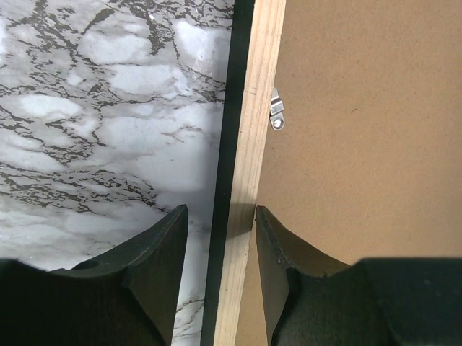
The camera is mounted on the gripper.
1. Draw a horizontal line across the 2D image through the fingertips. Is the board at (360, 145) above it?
Yes.
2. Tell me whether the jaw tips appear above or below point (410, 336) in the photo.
In the photo, the jaw tips are above point (410, 336).
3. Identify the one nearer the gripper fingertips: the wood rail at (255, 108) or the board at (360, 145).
The jaws are nearer to one of the wood rail at (255, 108) and the board at (360, 145), namely the wood rail.
